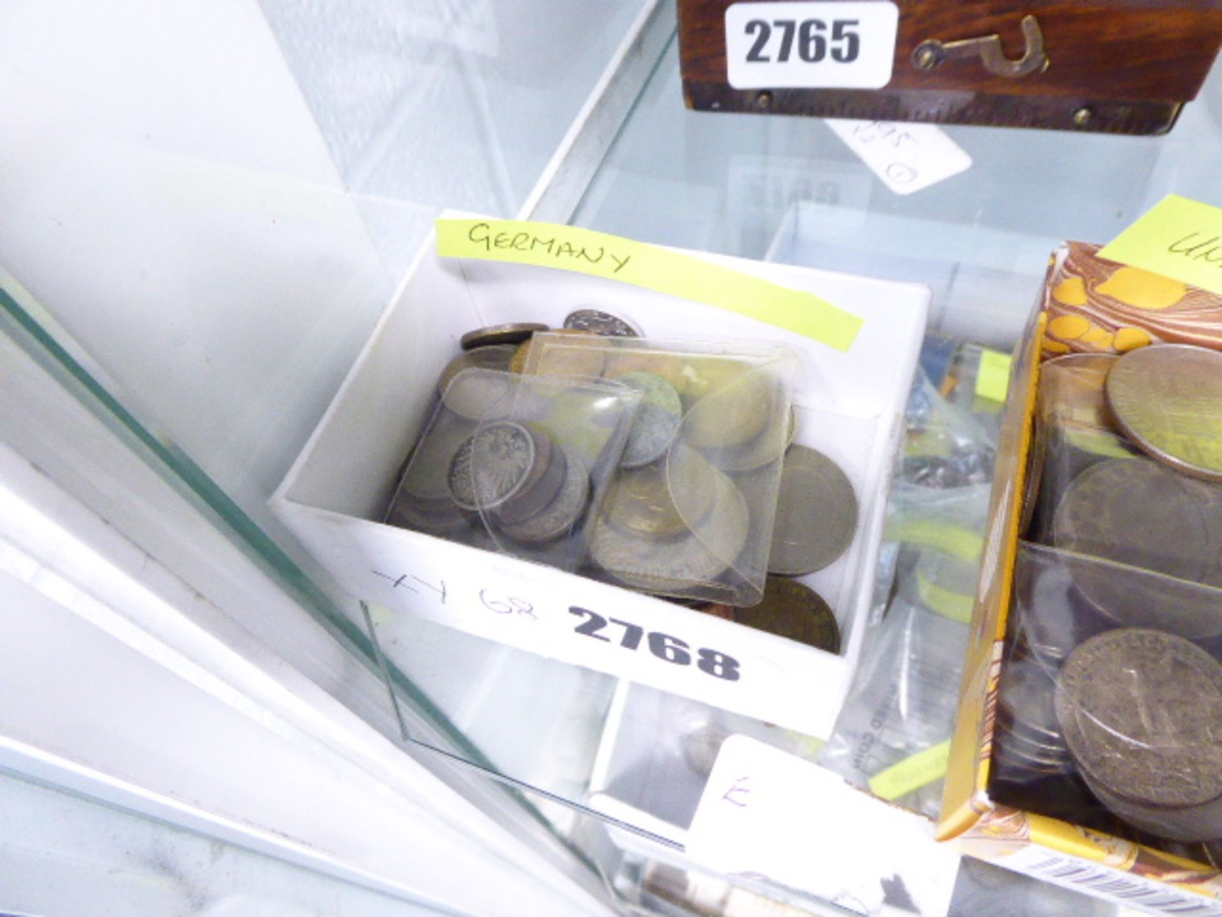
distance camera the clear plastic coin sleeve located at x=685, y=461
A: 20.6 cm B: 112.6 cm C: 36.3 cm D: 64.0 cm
A

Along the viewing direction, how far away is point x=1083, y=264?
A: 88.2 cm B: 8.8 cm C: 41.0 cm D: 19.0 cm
D

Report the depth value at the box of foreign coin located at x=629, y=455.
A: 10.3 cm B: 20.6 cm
B

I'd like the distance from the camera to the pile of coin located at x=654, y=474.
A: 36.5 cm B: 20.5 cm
B

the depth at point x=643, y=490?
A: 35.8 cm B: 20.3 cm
B

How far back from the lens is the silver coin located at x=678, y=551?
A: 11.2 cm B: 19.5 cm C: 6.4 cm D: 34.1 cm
B

